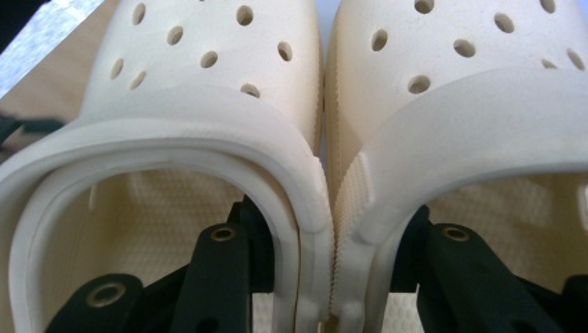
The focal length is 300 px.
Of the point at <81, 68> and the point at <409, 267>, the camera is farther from the point at <81, 68>.
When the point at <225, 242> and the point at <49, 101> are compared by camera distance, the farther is the point at <49, 101>.
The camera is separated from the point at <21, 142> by 35 centimeters.
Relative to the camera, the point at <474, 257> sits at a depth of 6 centimeters.
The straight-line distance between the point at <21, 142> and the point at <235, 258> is 42 centimeters.
